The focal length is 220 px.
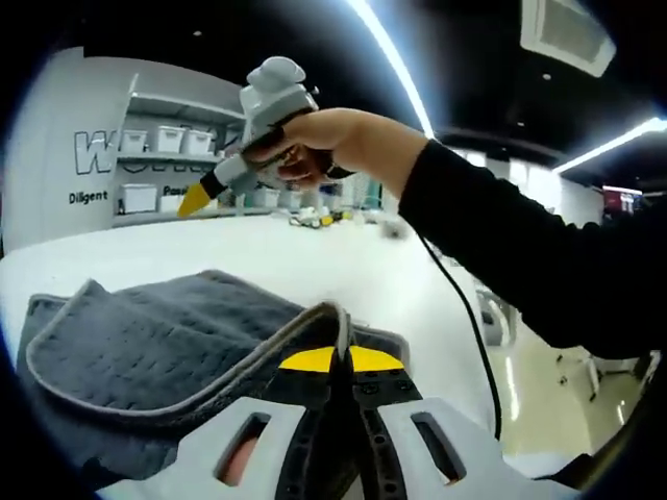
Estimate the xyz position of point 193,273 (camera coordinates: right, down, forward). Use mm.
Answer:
(-250, 41, 325)

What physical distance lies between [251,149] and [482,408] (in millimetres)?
308

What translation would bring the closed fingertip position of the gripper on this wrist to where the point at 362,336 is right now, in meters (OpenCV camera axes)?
(0.025, 0.025, 0.056)

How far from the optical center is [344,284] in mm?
369

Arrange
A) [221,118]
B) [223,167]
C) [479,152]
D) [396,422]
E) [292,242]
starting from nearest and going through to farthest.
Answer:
[396,422] < [223,167] < [292,242] < [221,118] < [479,152]

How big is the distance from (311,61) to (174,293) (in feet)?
10.535

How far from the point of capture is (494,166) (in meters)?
3.861

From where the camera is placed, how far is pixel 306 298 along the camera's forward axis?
0.300 meters

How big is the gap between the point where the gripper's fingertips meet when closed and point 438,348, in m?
0.150

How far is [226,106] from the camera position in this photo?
7.906ft

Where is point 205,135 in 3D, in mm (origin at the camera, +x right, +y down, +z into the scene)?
(-1338, -1165, 1748)

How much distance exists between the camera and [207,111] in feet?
5.731

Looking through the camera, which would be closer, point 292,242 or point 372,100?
point 292,242

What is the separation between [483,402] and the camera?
119 millimetres

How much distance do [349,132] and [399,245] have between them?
0.659 metres

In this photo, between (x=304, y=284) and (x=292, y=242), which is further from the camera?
(x=292, y=242)

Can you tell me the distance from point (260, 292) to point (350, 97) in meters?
4.008

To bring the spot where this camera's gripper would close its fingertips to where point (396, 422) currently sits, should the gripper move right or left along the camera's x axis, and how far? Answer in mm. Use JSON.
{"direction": "right", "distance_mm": 22}

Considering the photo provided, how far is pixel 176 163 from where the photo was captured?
2001mm

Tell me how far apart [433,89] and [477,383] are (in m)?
3.701

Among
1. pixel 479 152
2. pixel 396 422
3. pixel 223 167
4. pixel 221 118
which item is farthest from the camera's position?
pixel 479 152

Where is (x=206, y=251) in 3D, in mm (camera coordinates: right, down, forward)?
(-307, 4, 458)

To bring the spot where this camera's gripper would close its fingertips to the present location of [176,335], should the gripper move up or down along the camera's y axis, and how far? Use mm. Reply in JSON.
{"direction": "down", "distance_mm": 28}

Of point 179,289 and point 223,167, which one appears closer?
point 223,167

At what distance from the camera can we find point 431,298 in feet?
1.116

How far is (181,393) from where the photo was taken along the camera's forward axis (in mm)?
101

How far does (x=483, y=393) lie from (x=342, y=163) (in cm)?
25.9
